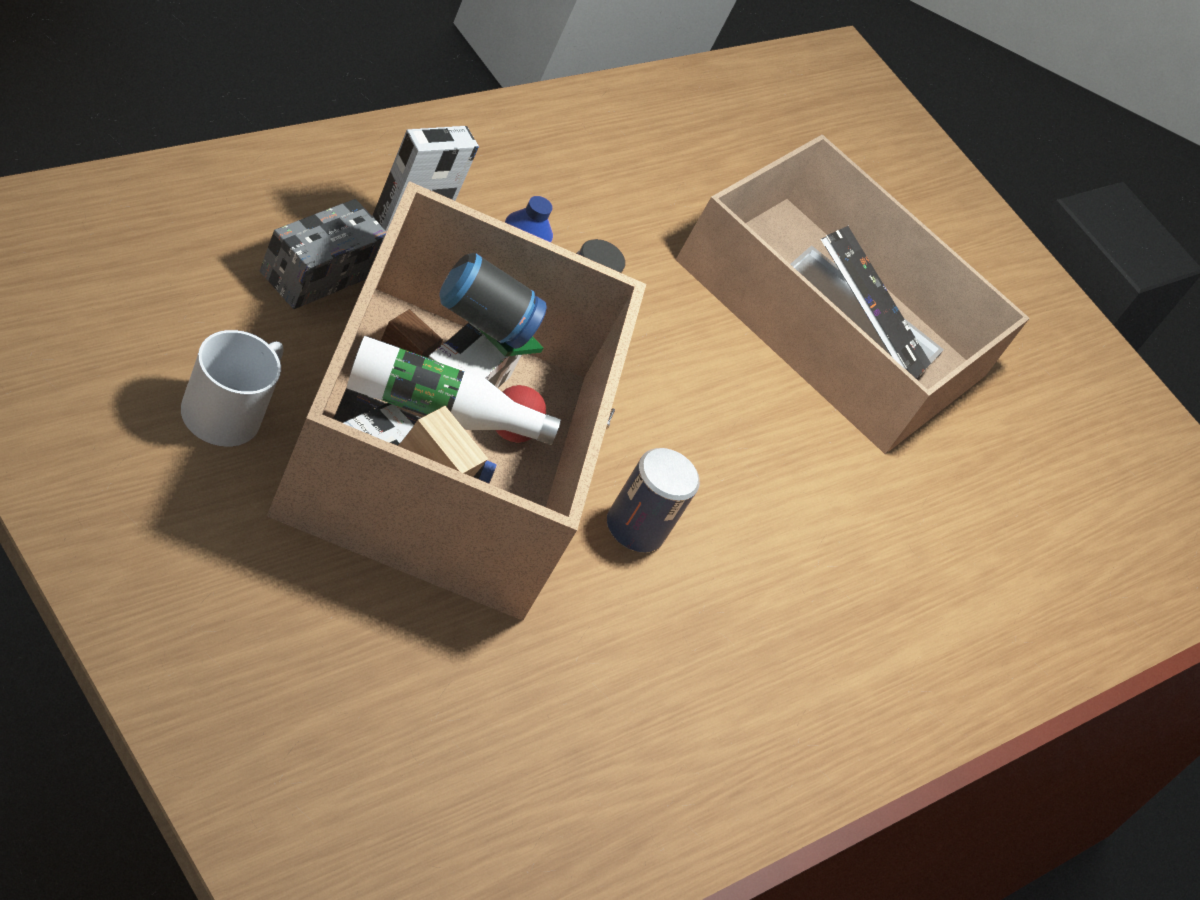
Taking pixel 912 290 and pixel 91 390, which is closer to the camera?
pixel 91 390

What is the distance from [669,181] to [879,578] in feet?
2.182

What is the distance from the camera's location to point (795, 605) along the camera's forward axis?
2.379 meters

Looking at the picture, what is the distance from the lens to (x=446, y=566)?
2.179 m

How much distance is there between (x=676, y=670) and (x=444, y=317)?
1.741 ft

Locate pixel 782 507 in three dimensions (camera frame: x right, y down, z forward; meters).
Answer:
(0.222, 0.070, 2.472)

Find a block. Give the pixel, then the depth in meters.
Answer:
[444, 442], 2.127 meters

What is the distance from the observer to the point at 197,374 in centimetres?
216.7

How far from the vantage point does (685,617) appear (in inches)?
90.77

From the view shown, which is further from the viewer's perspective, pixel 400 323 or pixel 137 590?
pixel 400 323

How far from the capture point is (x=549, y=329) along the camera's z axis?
2438mm

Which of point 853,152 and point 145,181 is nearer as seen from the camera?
point 145,181

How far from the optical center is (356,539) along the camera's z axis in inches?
85.70

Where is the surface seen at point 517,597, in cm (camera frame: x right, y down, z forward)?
(-8.9, 15.9, 219.2)

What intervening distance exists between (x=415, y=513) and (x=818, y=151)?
0.948m

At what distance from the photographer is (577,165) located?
8.975ft

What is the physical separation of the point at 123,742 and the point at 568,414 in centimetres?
71.7

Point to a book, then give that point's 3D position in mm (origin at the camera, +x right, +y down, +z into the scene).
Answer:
(876, 301), at (357, -192, 2619)

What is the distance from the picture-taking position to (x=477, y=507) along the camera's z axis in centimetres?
210.3
